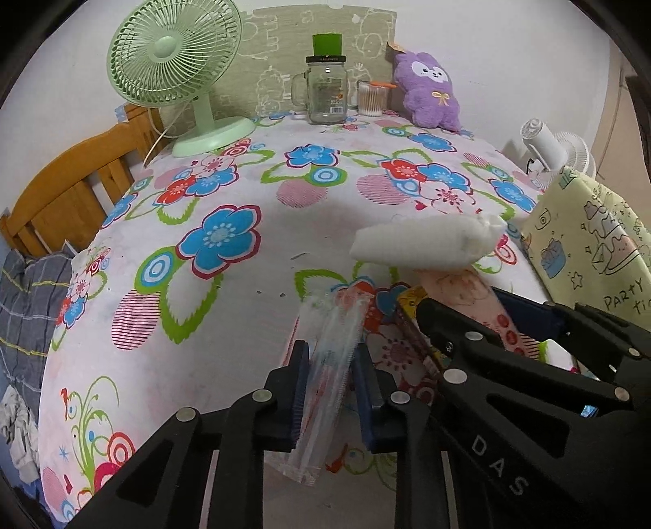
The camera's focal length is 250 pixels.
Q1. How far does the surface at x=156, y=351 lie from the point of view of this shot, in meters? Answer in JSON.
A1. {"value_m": 0.141}

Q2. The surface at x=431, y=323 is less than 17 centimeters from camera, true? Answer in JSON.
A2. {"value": true}

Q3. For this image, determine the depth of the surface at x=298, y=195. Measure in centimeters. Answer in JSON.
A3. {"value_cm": 24.2}

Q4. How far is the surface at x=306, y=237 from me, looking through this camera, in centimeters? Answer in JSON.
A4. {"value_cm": 20.3}

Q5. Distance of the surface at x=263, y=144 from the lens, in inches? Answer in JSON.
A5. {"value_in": 13.5}

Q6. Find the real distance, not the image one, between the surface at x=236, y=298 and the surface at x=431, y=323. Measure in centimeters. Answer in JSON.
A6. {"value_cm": 12.6}

